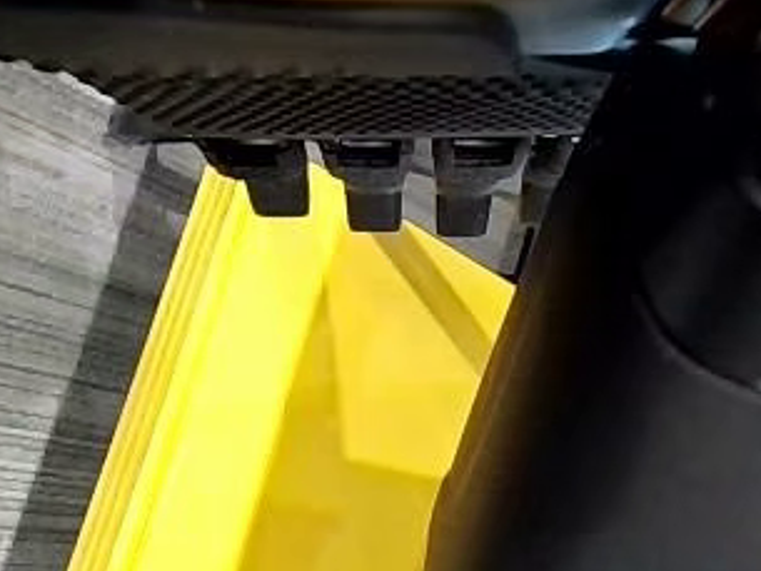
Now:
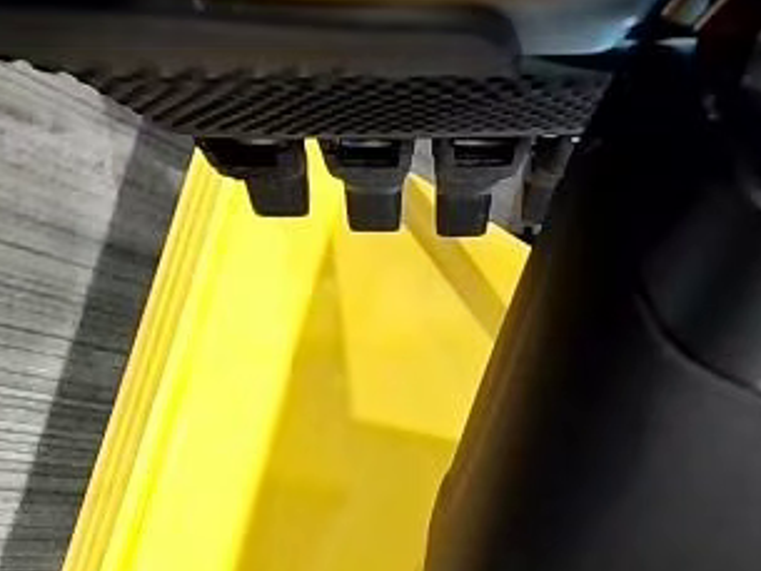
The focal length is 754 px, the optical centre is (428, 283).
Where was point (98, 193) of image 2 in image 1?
[99, 236]
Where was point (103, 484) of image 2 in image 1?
[96, 524]
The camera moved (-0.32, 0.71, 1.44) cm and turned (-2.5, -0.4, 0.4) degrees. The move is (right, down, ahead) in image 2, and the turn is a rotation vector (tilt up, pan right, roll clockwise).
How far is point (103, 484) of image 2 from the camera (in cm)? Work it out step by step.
In image 1: (96, 524)
Lens distortion: small
Corrected for the turn = (96, 524) rotated by (2.5, 0.4, -0.4) degrees = (108, 490)
Shift in y = 490 - 484 = 6 px, too small to triangulate
Depth ≈ 45.9 cm
